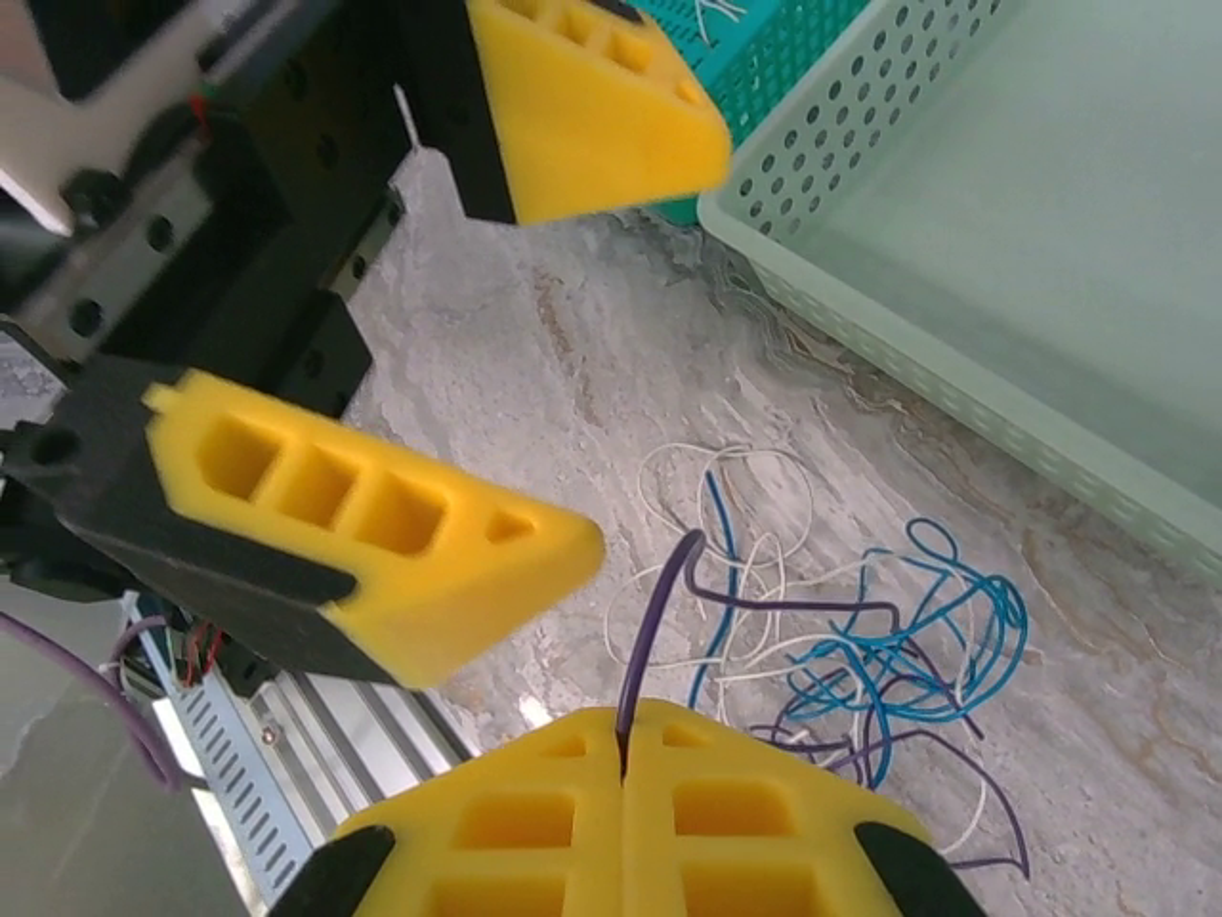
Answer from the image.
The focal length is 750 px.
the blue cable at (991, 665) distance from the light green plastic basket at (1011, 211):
21 centimeters
